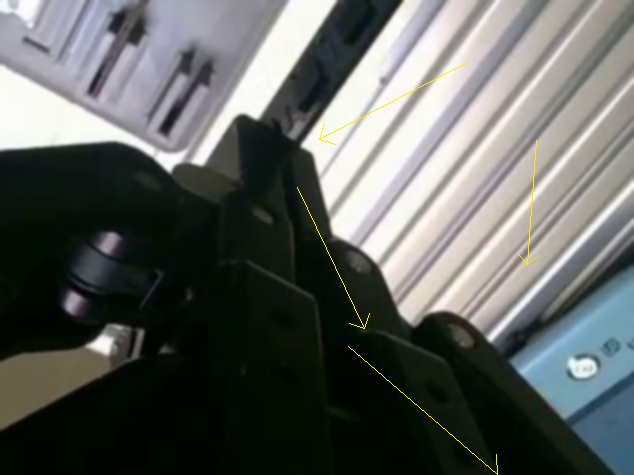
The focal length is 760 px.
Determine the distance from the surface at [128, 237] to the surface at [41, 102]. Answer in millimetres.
Going straight from the surface at [128, 237] to the surface at [41, 102] covers 279 mm.
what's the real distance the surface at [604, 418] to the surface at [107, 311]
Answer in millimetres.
A string stretched from the surface at [604, 418] to the surface at [107, 311] would measure 388 mm.
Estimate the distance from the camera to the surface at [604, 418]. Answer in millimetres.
The picture puts the surface at [604, 418] at a depth of 434 mm.
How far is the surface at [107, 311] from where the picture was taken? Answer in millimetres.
The surface at [107, 311] has a depth from the camera of 104 mm.
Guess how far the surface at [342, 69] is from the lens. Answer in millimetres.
Looking through the camera, the surface at [342, 69] is about 145 mm away.
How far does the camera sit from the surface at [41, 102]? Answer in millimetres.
Measured from the camera, the surface at [41, 102] is 350 mm away.
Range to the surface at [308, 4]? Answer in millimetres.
The distance between the lens and the surface at [308, 4] is 337 mm.
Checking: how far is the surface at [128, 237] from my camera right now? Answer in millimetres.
The depth at the surface at [128, 237] is 101 mm.
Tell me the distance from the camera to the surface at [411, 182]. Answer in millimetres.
From the viewpoint of this photo, the surface at [411, 182] is 388 mm away.
